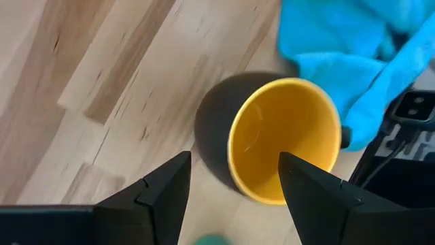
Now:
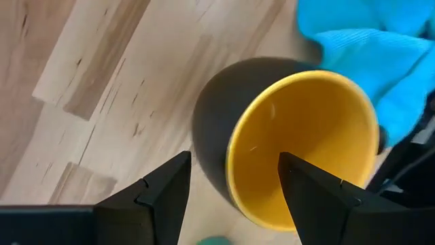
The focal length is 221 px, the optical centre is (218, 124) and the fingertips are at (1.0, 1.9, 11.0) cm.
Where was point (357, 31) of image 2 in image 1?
[327, 54]
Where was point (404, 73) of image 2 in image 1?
[365, 87]
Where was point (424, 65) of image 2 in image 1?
[380, 81]
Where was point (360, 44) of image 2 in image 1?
[329, 64]
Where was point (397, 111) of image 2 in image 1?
[363, 118]
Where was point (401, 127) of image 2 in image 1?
[367, 132]
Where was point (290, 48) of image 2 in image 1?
[273, 66]
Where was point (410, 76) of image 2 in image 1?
[370, 90]
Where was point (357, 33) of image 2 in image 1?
[326, 55]
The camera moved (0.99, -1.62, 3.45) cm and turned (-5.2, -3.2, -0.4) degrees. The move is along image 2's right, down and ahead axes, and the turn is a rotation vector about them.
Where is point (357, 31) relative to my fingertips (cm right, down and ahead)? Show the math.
Same point in image 1: (327, 54)
Lens distortion: small
Without the rotation = (327, 54) rotated by (5.2, 3.2, 0.4) degrees = (348, 30)
Shift in x = 348 - 357 = -9 px, too small to triangulate
Depth by eye ≈ 19.2 cm
Right of the camera ≈ 12.2 cm
Down from the camera ≈ -8.2 cm
Offset = (right, down, depth) - fingertips = (12.2, -8.2, 19.2) - (1.0, 1.9, 11.0) = (11.2, -10.1, 8.2) cm
Between the fingers? no
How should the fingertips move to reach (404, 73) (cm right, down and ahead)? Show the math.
Same point in image 1: (365, 87)
Lens distortion: small
Without the rotation = (365, 87) rotated by (5.2, 3.2, 0.4) degrees = (387, 65)
Shift in x = 387 - 404 = -17 px
Pixels from centre = 387 - 218 = 169 px
Depth = (focal length × move right - pixels from centre × move ahead) / shift = (221 × 0.99 - 169 × 3.45) / (-17) = (218.79 - 583.05) / (-17) = -364.26 / (-17) = 21.4 cm
Right of the camera ≈ 18.2 cm
Down from the camera ≈ -5.0 cm
Offset = (right, down, depth) - fingertips = (18.2, -5.0, 21.4) - (1.0, 1.9, 11.0) = (17.2, -6.9, 10.4) cm
Between the fingers? no
